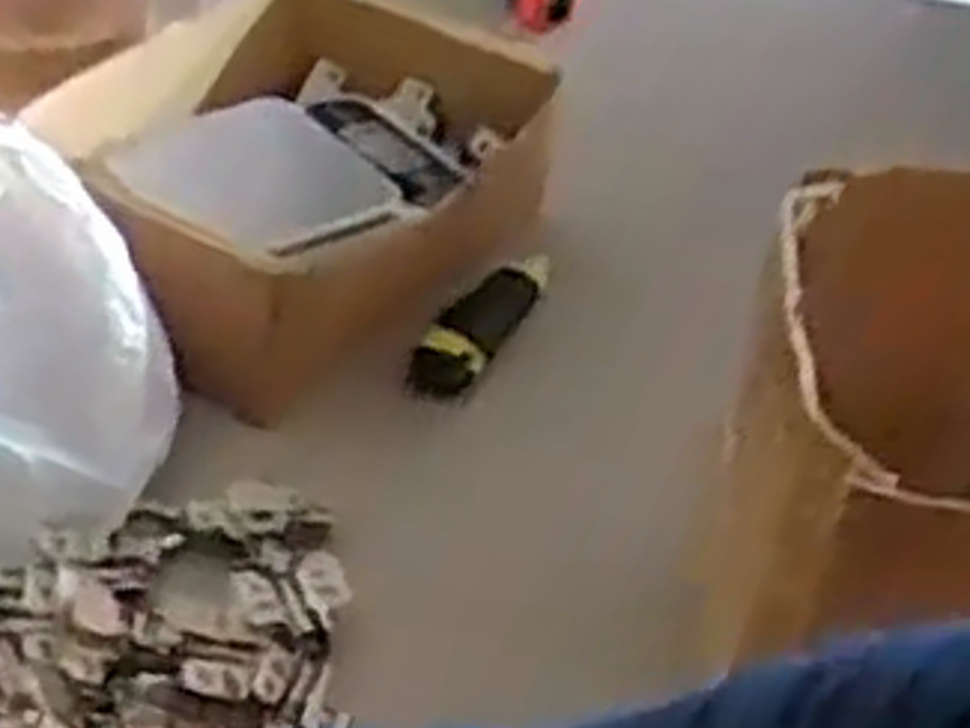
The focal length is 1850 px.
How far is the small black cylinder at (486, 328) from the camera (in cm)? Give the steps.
Edges: (531, 257), (422, 396)
Real size ≈ 10.5 cm
Apparent size = √((531 - 422)² + (396 - 257)²) = 177 px
Depth = focal length · real size / apparent size = 1850 · 10.5 / 177 = 109.7 cm
